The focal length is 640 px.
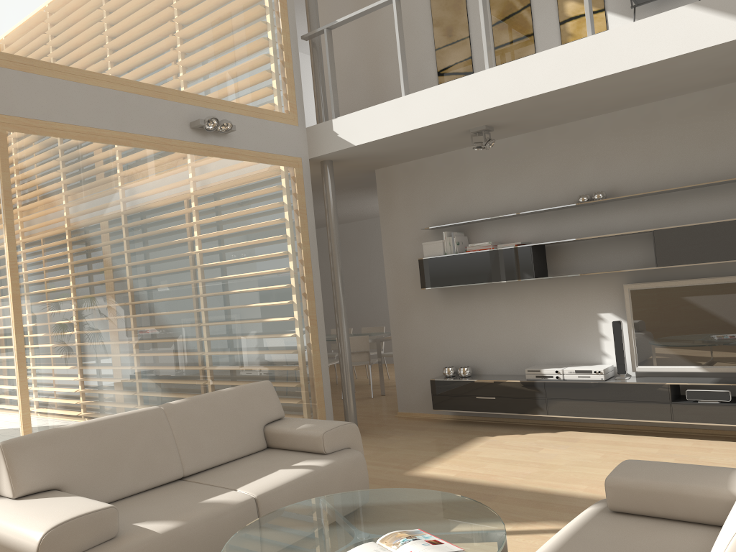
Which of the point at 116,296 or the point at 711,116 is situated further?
the point at 711,116

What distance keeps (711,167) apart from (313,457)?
3.74m

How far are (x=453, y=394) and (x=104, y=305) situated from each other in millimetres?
3313

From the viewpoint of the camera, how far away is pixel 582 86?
179 inches

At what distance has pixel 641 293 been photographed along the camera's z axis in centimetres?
523

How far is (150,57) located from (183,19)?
0.51 metres

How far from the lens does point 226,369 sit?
5.11 meters

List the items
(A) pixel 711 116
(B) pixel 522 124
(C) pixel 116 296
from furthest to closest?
(B) pixel 522 124 → (A) pixel 711 116 → (C) pixel 116 296

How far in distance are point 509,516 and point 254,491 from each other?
1.51m

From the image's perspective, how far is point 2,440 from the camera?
3813 millimetres

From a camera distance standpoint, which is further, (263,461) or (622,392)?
(622,392)

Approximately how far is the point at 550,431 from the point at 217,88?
13.5 feet

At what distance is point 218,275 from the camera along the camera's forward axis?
16.9 ft

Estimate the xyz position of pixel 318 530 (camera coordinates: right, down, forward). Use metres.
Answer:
(-0.22, 1.12, 2.81)

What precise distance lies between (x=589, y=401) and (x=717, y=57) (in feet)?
9.08

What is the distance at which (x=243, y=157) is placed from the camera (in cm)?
545

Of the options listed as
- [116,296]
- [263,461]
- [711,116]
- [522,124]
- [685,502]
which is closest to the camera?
[685,502]

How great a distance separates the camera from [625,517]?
2493 mm

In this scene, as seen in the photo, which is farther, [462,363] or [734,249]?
[462,363]

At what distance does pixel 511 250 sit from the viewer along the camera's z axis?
5705 millimetres

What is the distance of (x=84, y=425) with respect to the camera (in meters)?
3.38

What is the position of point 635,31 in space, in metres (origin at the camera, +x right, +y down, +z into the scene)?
(1.77, -1.62, 4.22)

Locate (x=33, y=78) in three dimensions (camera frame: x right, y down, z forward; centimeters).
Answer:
(-216, -127, 412)
